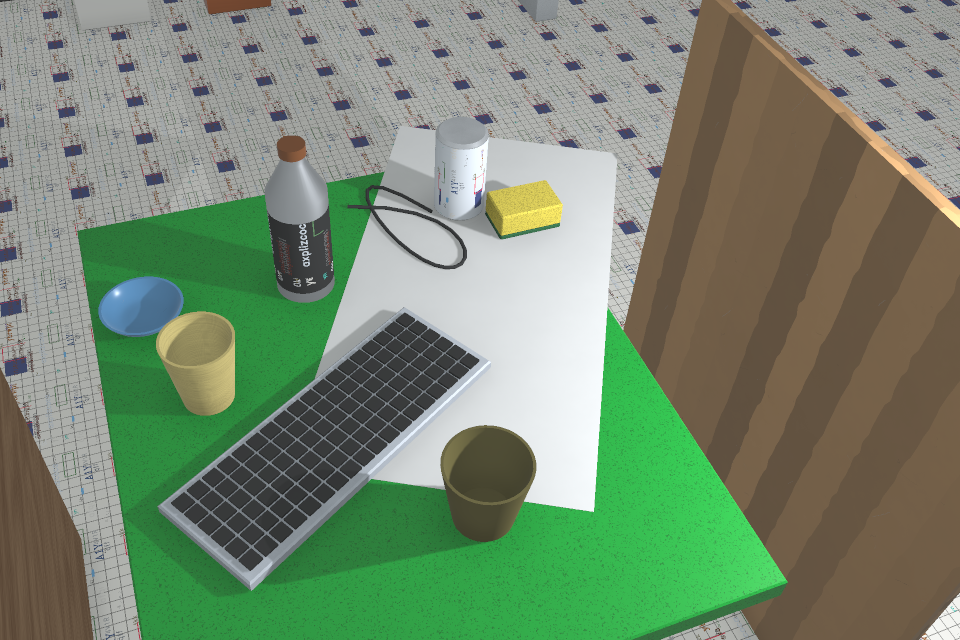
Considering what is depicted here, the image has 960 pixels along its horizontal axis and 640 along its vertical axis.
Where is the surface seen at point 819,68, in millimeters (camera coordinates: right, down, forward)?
(1007, -746, 2854)

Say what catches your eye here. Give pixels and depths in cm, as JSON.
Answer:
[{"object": "cup", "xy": [196, 349], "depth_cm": 102.7}, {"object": "bottle", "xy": [299, 225], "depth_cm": 105.6}]

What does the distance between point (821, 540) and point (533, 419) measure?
22.48 inches

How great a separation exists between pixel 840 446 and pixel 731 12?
1.948 ft

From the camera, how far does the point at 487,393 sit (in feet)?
3.49

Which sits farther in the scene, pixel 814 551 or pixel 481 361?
pixel 814 551

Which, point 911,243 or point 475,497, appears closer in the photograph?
point 475,497

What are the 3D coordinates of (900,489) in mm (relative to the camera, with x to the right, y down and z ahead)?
(515, 207, 1178)

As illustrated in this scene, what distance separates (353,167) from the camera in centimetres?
241.0

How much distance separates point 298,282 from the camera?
111.9cm

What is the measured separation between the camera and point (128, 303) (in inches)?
44.09

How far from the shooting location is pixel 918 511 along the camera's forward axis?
1.16 m

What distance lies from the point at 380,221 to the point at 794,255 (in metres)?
0.55

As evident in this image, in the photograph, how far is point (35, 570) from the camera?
1238 millimetres

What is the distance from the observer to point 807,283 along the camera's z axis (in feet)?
4.12

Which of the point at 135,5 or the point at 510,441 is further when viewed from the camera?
the point at 135,5

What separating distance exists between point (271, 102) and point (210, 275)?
5.021 ft

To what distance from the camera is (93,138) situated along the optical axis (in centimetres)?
243.4
